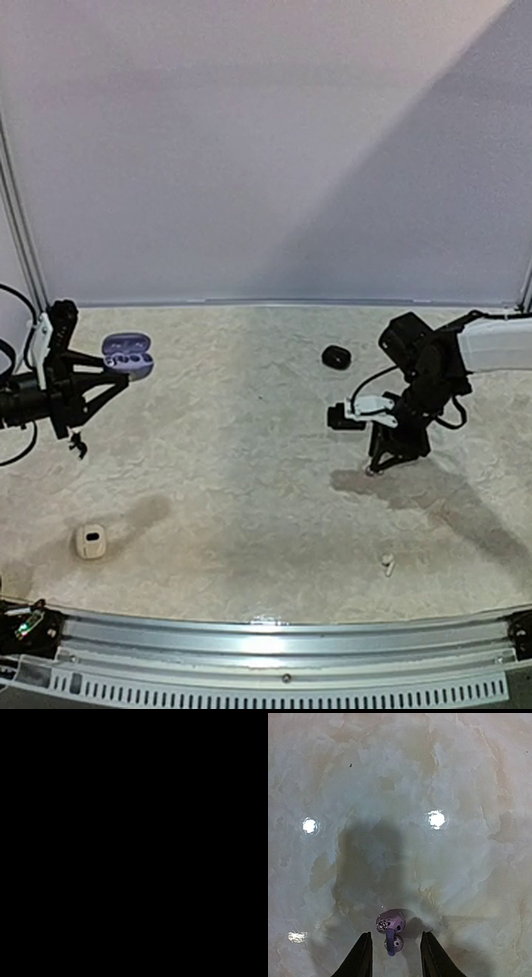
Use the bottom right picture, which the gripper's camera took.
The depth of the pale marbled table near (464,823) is 11.2 cm.
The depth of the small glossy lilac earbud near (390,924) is 9.9 cm.
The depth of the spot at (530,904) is 11.3 cm.
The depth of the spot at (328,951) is 11.9 cm.
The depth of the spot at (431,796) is 11.2 cm.
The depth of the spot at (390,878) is 11.5 cm.
